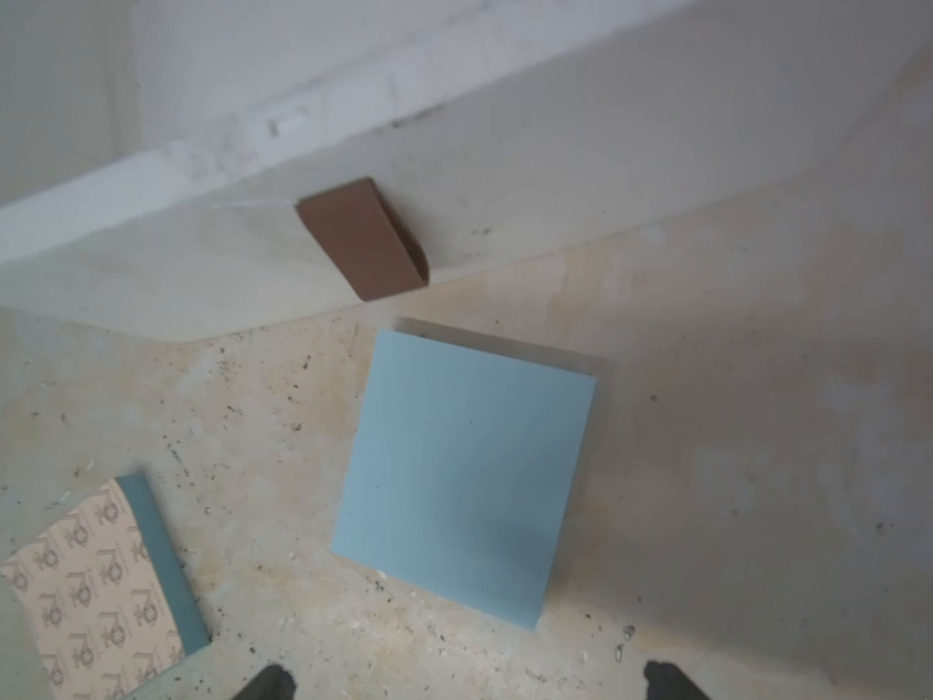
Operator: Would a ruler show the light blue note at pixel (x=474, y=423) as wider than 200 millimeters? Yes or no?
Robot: No.
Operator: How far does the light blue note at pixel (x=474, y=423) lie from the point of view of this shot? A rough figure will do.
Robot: About 14 centimeters from the camera.
